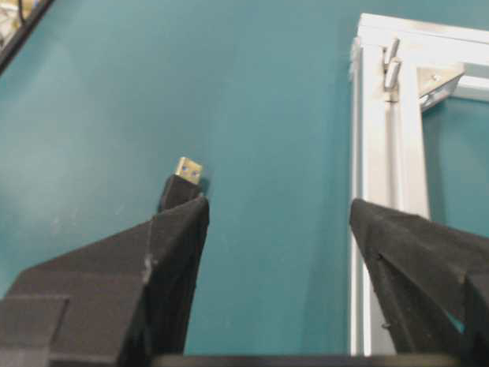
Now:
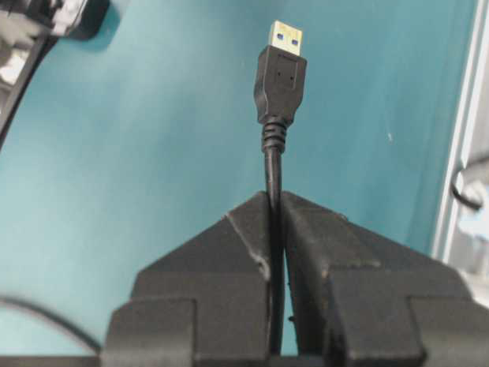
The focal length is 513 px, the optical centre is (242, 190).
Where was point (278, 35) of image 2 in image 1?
moved
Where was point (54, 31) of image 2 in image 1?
out of view
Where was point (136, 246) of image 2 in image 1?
out of view
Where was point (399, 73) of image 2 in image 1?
out of view
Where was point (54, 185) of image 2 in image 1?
out of view
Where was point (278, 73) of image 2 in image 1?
moved
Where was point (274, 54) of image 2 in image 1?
moved
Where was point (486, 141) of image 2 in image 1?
out of view
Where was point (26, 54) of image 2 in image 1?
out of view
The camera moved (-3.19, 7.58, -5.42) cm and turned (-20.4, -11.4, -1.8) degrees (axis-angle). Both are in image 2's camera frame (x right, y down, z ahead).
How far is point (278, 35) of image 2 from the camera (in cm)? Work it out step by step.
Same point in image 1: it moved, so can't triangulate
Depth ≈ 16.9 cm
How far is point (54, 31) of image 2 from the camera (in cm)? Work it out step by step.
Same point in image 1: out of view, so can't triangulate
Depth ≈ 26.9 cm
